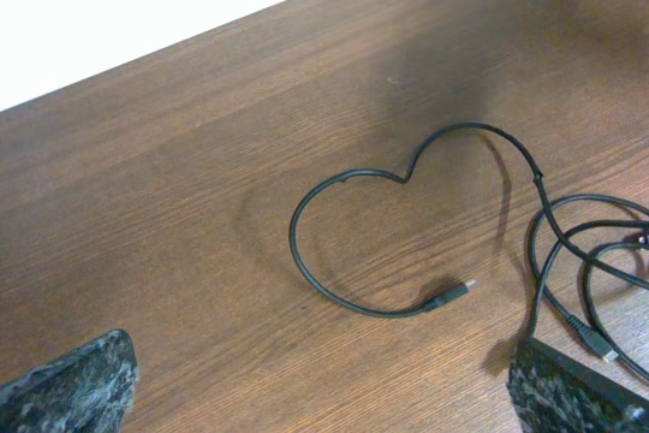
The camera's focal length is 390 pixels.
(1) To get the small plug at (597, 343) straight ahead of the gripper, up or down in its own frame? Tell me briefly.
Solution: It's down.
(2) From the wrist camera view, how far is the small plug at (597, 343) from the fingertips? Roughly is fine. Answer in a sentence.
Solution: The separation between the fingertips and the small plug at (597, 343) measures 34 cm.
